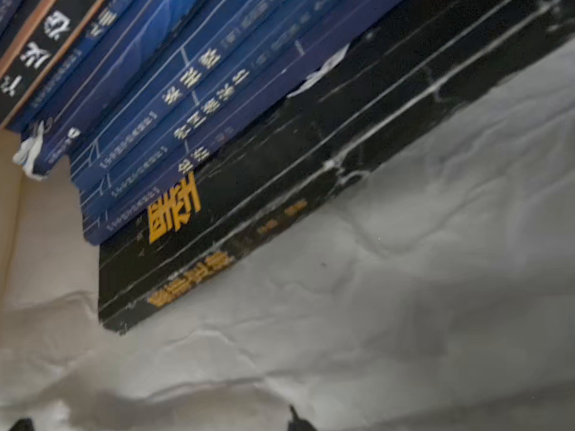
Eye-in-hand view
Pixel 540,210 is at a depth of 13.8cm.
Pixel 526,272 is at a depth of 13.7cm.
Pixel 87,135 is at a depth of 14.9cm.
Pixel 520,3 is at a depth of 11.1cm.
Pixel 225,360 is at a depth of 16.1cm.
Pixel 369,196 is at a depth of 16.0cm.
